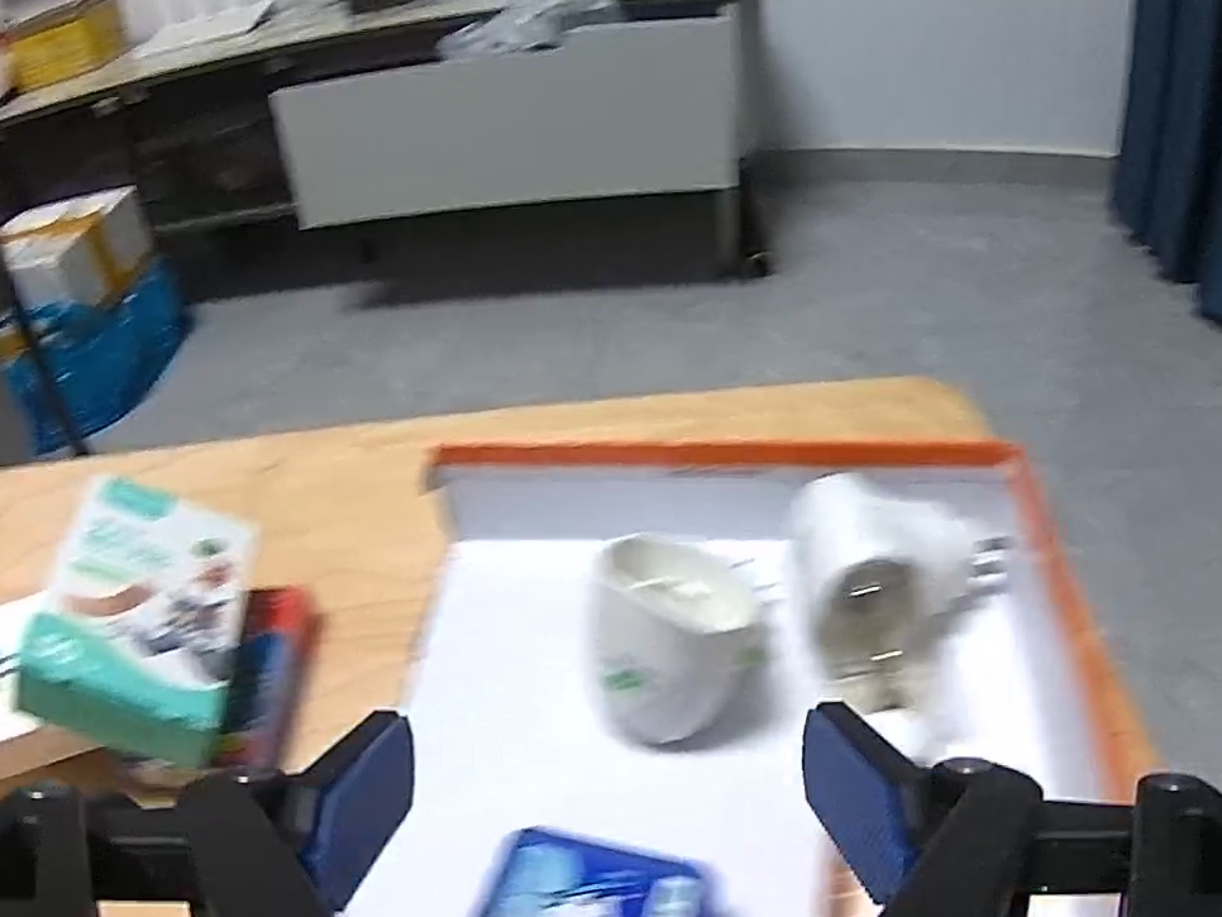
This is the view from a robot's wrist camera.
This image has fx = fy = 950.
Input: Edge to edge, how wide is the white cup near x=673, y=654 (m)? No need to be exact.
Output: 0.05 meters
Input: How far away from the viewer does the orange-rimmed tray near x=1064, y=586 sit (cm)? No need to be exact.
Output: 28 centimeters
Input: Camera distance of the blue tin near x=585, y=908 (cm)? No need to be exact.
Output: 22 centimeters
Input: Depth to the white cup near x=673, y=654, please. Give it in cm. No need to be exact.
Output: 27 centimeters
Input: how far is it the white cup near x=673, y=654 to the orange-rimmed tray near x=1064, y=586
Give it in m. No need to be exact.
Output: 0.13 meters
